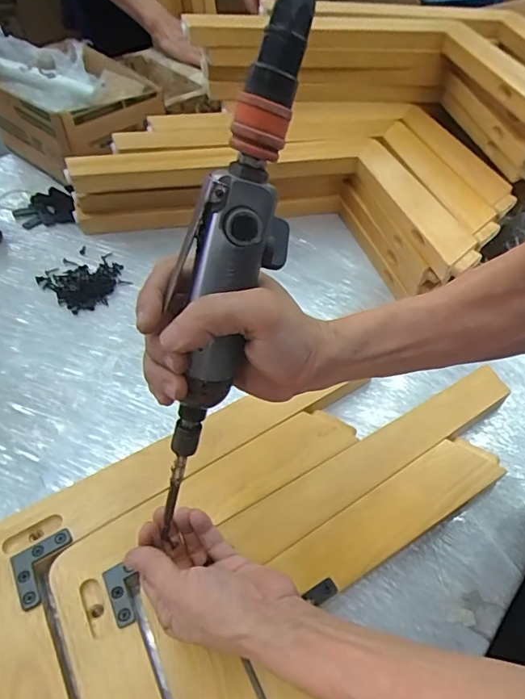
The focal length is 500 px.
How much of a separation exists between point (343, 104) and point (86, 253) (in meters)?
0.47

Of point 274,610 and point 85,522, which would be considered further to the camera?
point 85,522

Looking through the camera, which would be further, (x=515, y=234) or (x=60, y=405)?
(x=515, y=234)

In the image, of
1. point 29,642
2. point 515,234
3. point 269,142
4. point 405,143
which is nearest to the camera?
point 269,142

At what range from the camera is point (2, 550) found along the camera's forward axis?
43.9cm

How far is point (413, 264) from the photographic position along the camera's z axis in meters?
0.64

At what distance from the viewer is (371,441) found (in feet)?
1.67

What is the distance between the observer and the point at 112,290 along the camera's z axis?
685 millimetres

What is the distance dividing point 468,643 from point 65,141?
2.666 feet

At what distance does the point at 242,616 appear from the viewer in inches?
11.85

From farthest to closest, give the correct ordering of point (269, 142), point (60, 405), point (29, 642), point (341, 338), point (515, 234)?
1. point (515, 234)
2. point (60, 405)
3. point (29, 642)
4. point (341, 338)
5. point (269, 142)

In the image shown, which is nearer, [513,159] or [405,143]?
[513,159]

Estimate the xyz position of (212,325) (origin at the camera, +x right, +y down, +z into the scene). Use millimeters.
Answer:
(-25, -12, 263)

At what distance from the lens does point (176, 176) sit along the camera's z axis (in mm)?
709

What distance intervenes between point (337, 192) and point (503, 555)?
22.69 inches

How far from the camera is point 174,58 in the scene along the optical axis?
100.9 centimetres

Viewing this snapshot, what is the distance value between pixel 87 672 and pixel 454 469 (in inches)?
14.50

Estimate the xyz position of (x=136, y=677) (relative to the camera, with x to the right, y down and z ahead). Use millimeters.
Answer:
(-93, 247, 374)

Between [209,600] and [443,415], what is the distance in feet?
1.09

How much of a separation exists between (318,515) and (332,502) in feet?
0.06

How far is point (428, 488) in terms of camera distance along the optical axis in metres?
0.48

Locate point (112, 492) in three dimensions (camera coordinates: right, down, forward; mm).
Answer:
(-139, 136, 477)

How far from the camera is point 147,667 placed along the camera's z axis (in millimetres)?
379
